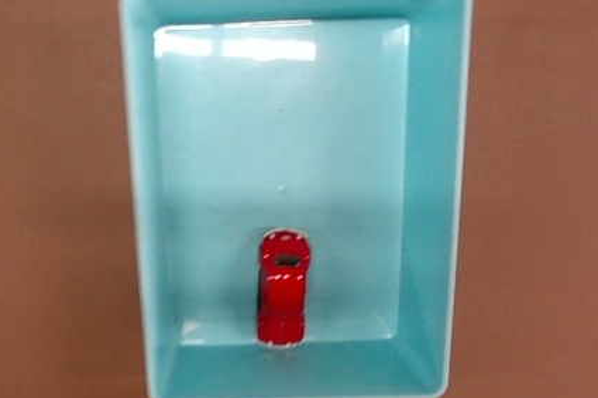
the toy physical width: 4.1 cm
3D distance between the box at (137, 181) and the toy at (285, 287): 15.5 cm
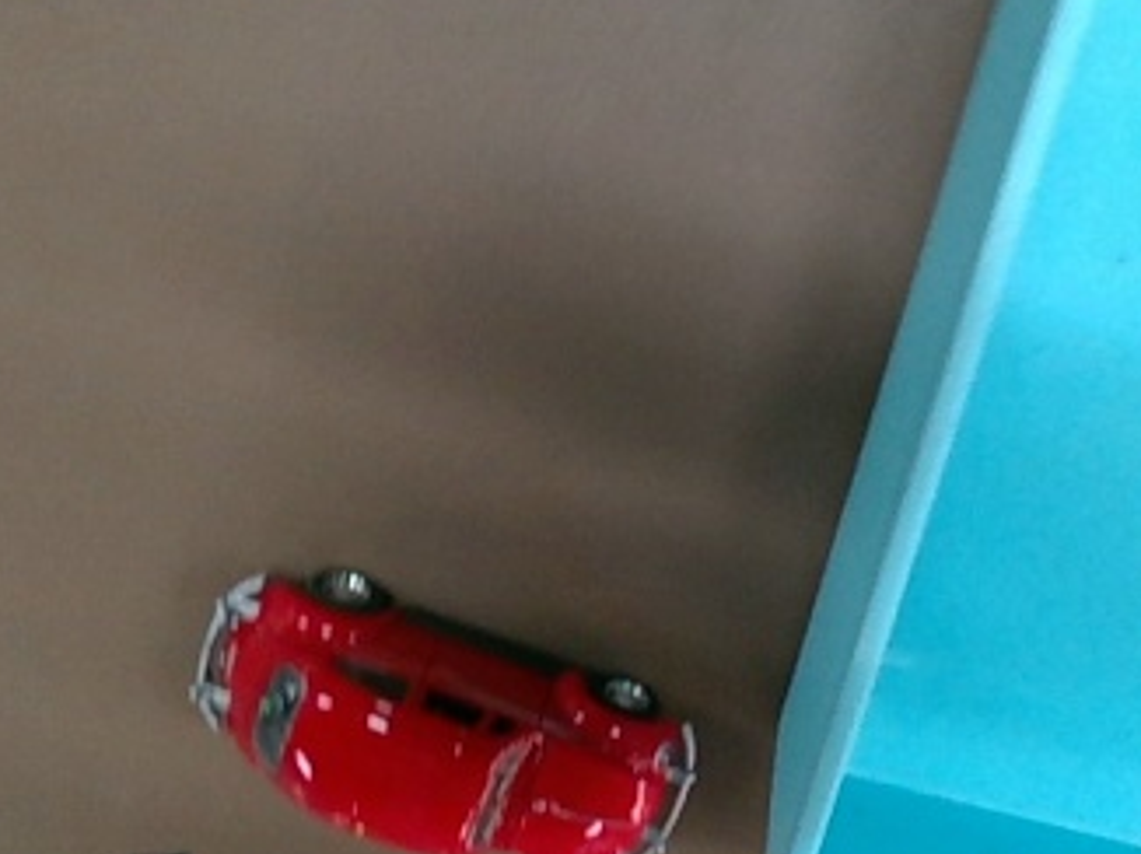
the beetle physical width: 5.0 cm
